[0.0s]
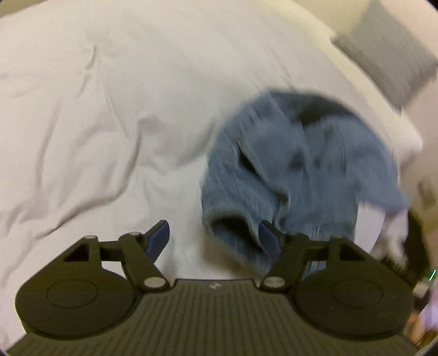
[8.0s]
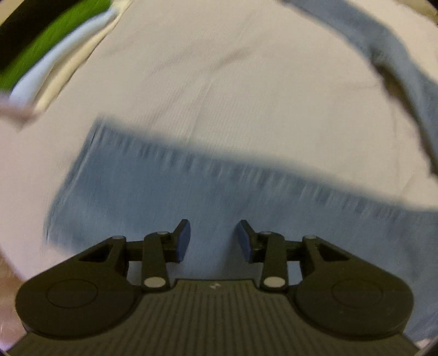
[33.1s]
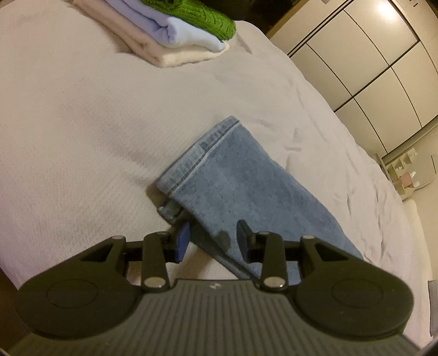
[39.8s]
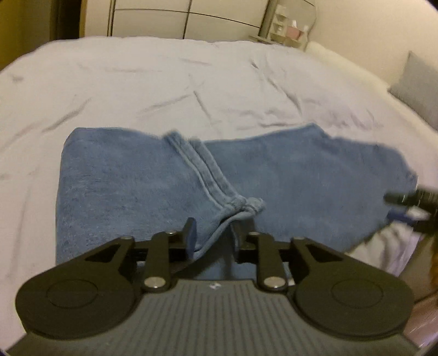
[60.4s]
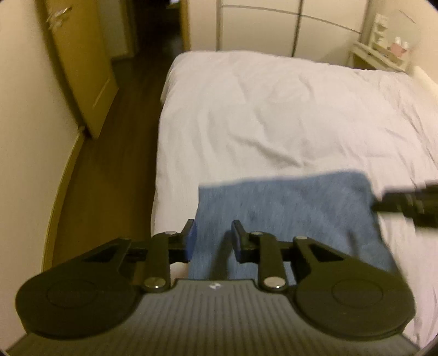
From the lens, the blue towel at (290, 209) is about 0.17m away.
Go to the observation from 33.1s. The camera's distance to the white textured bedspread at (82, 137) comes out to 0.13m.
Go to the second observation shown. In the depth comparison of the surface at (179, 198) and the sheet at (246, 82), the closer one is the surface at (179, 198).
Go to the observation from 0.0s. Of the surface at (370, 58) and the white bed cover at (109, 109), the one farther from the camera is the surface at (370, 58).
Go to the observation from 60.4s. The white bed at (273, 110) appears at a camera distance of 0.58m.
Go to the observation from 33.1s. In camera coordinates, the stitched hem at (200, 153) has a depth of 0.20m.
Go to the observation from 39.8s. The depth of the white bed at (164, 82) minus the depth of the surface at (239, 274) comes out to 0.34m.
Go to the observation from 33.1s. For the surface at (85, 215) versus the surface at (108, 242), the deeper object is the surface at (85, 215).
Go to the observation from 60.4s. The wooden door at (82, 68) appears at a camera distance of 1.09m.
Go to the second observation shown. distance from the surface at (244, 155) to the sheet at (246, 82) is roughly 0.11m
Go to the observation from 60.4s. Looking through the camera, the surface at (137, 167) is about 1.25m away.
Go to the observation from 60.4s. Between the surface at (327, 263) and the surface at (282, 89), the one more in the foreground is the surface at (327, 263).
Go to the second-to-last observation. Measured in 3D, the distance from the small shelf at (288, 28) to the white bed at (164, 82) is 1.82m.
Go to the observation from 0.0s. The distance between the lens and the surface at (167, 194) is 0.30m.
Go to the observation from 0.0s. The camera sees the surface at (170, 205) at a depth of 0.29m.
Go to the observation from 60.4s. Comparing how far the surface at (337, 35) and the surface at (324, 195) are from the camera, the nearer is the surface at (324, 195).
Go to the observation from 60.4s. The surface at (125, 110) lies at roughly 1.64m from the camera.
